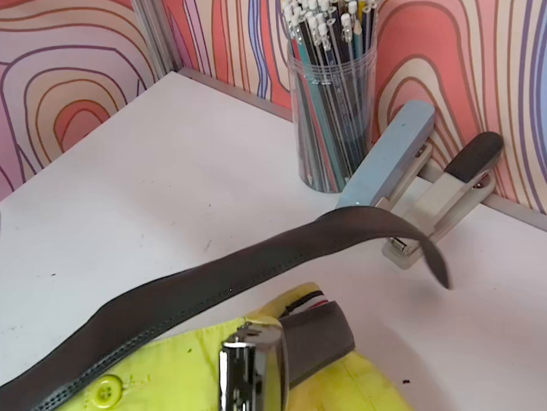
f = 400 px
Question: After a top-bottom mirror of this image, would the stapler sit in the right or left half?
Answer: right

Question: Someone directly in front of the camera, looking back at it, wants to face the stapler. Should they turn right or left?
Answer: left

